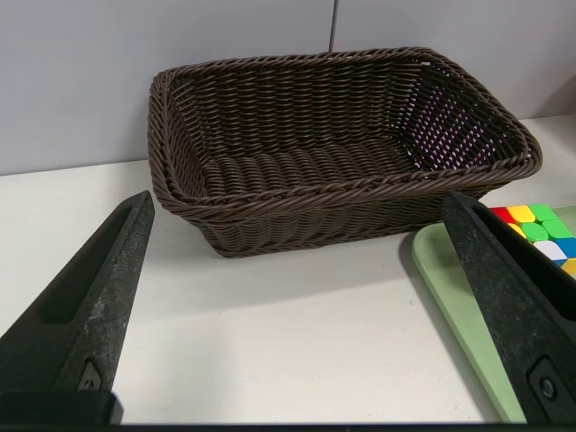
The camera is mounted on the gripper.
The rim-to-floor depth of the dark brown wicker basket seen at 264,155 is 9.4 cm.
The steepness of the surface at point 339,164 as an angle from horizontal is 1°.
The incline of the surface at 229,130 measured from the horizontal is 79°.
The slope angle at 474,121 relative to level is 79°.
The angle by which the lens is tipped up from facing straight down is 44°.
